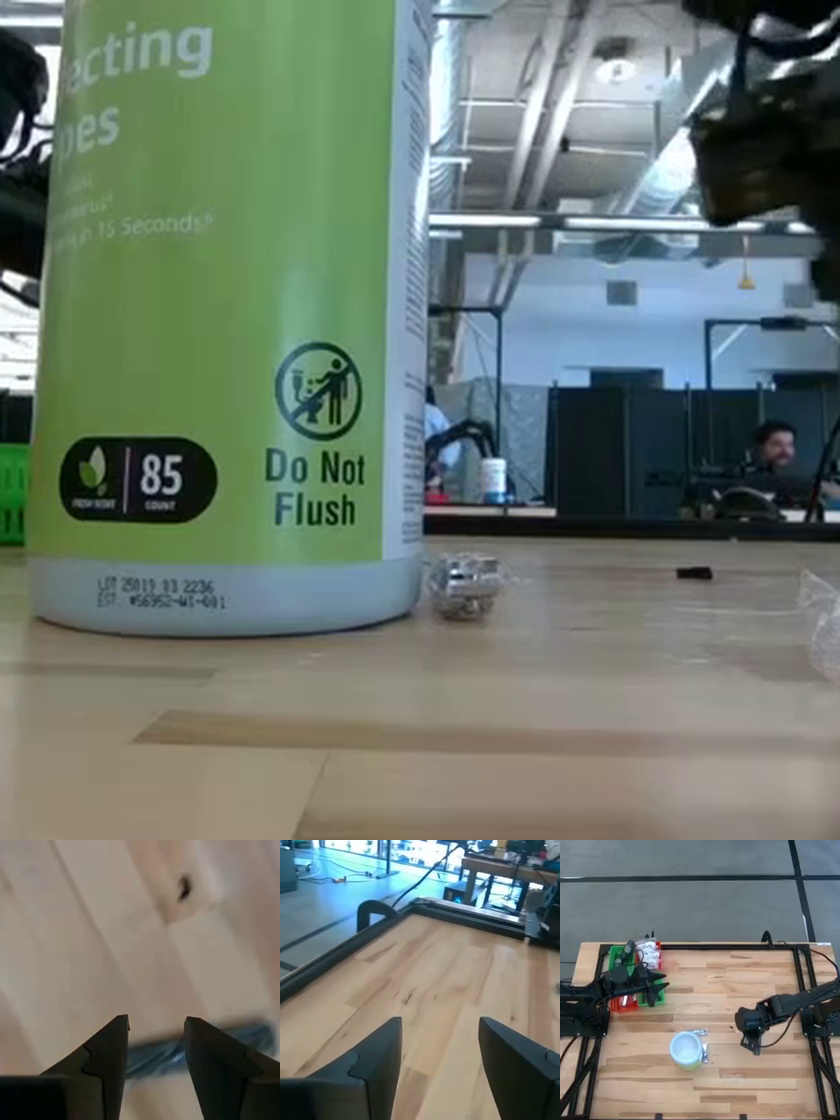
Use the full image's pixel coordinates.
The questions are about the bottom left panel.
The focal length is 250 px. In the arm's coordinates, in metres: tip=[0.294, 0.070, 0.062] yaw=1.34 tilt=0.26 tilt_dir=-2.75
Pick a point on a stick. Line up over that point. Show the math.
Stick: at (255, 1037)
Where the gripper would land: (162, 992)
Offset right in the image ≈ 0.066 m
Offset up in the image ≈ -0.031 m
Image right, in the arm's axes = (cos(yaw), sin(yaw)) = (cos(1.34), sin(1.34)) = (0.229, 0.973)
Image up, in the arm's axes = (-sin(yaw), cos(yaw)) = (-0.973, 0.229)
Move = offset right · image right + offset up · image up = 0.066 · (0.229, 0.973) + (-0.031) · (-0.973, 0.229) = (0.045, 0.057) m
Goal = tip + move = (0.294, 0.070) + (0.045, 0.057) = (0.339, 0.127) m
Length of the move = √(0.045² + 0.057²) = 0.073 m
Lined up already (within 0.02 m)? 0.073 ≥ 0.02, so no
